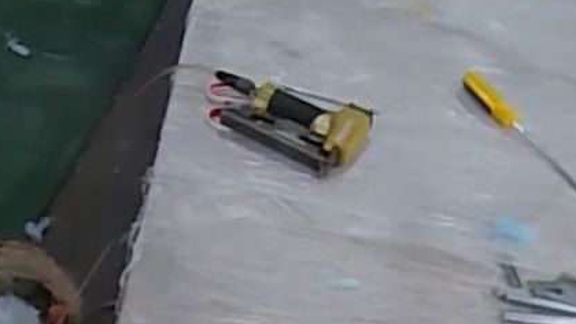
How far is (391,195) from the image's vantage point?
48.13 inches

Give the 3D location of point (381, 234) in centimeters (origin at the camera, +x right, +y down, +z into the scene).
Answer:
(12.2, 9.4, 116.2)

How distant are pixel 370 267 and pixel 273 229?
0.133 m

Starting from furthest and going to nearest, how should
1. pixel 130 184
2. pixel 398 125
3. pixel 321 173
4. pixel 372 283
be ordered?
pixel 130 184, pixel 398 125, pixel 321 173, pixel 372 283

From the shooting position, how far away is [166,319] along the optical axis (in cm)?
103.2

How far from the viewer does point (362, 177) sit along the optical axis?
4.069 ft

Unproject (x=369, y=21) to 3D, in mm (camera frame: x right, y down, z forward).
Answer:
(143, -250, 1535)

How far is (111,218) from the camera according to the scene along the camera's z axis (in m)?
2.040

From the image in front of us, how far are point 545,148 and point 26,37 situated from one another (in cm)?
150.6

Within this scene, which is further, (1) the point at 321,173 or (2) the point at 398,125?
(2) the point at 398,125

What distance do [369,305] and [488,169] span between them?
0.341 metres

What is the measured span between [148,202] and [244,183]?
136 millimetres

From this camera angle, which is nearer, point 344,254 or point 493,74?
point 344,254

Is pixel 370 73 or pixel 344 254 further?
pixel 370 73

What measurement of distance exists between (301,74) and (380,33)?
0.194 metres

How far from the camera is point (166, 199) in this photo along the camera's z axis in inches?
46.09

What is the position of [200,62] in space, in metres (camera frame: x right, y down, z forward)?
(-0.139, -0.158, 1.358)

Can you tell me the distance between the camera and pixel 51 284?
142.1 cm

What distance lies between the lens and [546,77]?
1478 millimetres

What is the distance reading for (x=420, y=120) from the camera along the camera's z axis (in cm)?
139.3

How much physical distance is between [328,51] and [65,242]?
93.6cm

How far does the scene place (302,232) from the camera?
1.145 meters

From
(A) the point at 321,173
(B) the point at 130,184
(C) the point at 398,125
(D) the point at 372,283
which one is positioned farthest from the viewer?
(B) the point at 130,184
